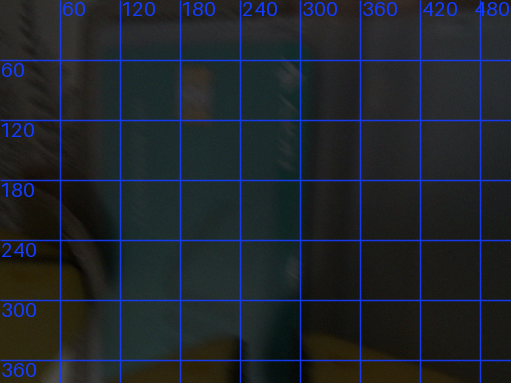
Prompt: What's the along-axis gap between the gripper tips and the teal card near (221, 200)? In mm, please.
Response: I'd say 18 mm.

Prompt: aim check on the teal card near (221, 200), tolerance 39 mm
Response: Yes

